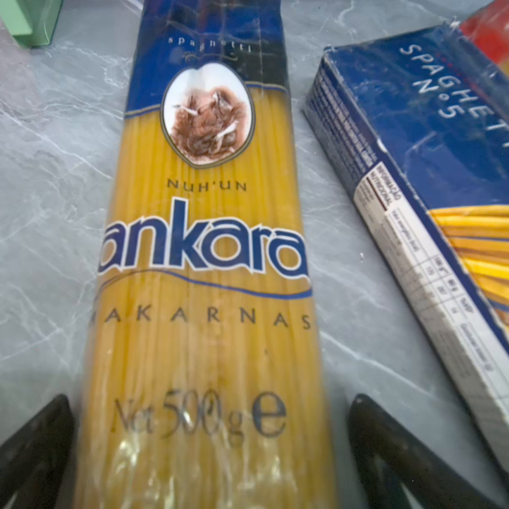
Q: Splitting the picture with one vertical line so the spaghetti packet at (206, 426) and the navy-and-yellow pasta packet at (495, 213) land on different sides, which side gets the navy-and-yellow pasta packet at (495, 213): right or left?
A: Right.
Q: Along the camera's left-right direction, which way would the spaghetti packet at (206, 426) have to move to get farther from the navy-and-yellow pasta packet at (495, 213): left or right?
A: Left.
